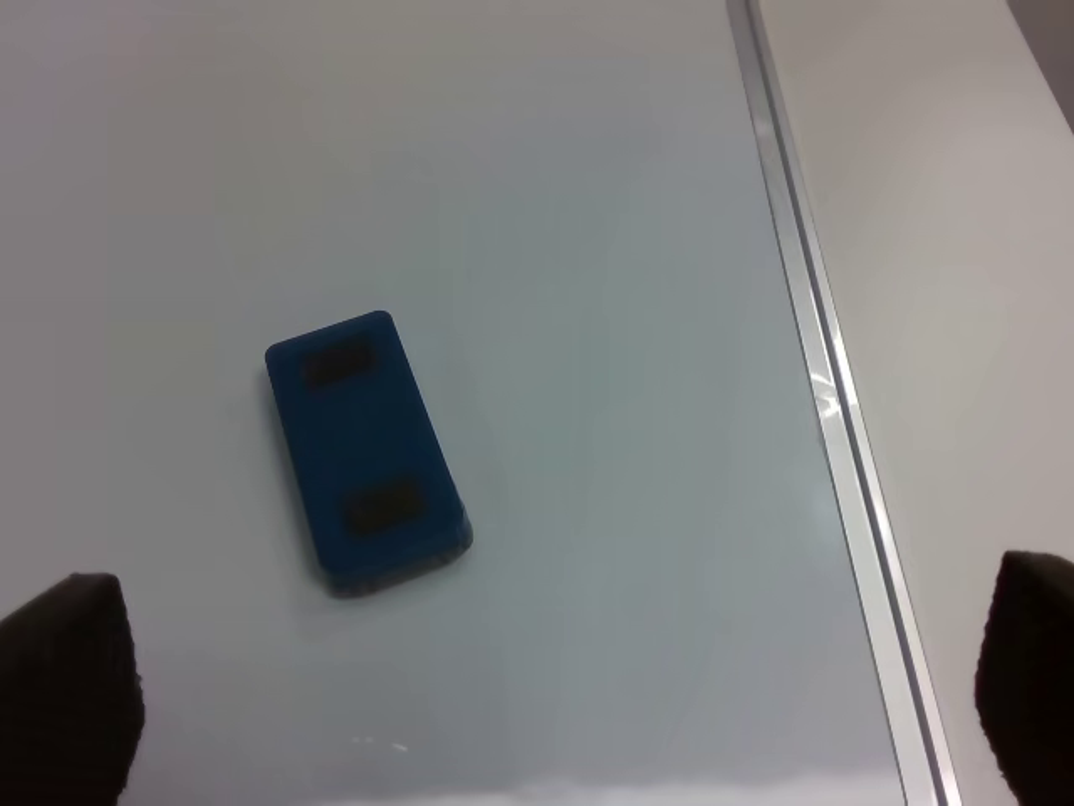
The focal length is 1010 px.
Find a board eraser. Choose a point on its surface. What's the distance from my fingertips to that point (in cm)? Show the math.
Where the fingertips would meet: pixel (572, 669), depth ≈ 12.0 cm
Board eraser: pixel (364, 450), depth ≈ 39.1 cm
Forward = object depth - fingertip depth = 39.1 - 12.0 = 27.1 cm
Right of the fingertips ≈ -7.0 cm
Down from the fingertips ≈ -1.5 cm
Distance = √(forward² + right² + down²) = √(27.1² + (-7.0)² + (-1.5)²) = 28.0 cm
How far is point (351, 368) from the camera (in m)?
0.414
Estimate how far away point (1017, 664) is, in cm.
11.4
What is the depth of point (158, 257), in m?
0.496
